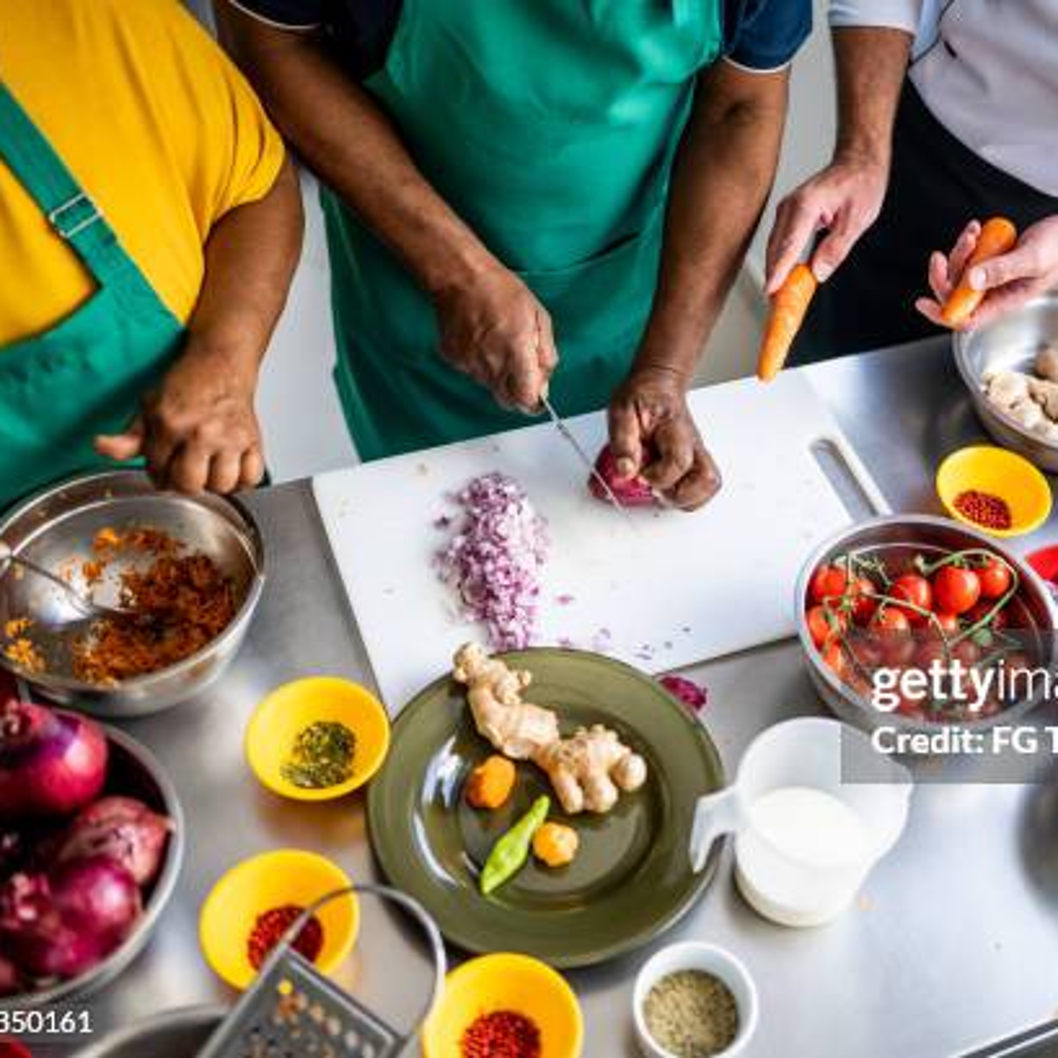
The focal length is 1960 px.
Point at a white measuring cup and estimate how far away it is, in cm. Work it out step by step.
Position in the image: (805, 818)
Edges: (741, 888), (873, 748)
Size in the image = sqrt((873 - 741)**2 + (888 - 748)**2) = 192 px
Real size ~ 13.7 cm
Depth = focal length * real size / size in the image = 1960 * 13.7 / 192 = 139.9 cm
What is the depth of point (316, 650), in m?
1.500
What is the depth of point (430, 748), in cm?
142.6
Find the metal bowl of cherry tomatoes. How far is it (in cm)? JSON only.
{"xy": [922, 624], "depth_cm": 152.9}
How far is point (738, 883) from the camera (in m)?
1.402
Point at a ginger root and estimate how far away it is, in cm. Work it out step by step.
Position in the image: (541, 735)
Edges: (456, 666), (629, 792)
Size in the image = sqrt((629 - 456)**2 + (792 - 666)**2) = 214 px
Real size ~ 15.6 cm
Depth = focal length * real size / size in the image = 1960 * 15.6 / 214 = 142.9 cm
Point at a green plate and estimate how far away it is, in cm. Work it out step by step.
Position in the image: (609, 847)
Edges: (371, 829), (723, 785)
Size in the image = sqrt((723 - 371)**2 + (829 - 785)**2) = 355 px
Real size ~ 25.4 cm
Depth = focal length * real size / size in the image = 1960 * 25.4 / 355 = 140.2 cm
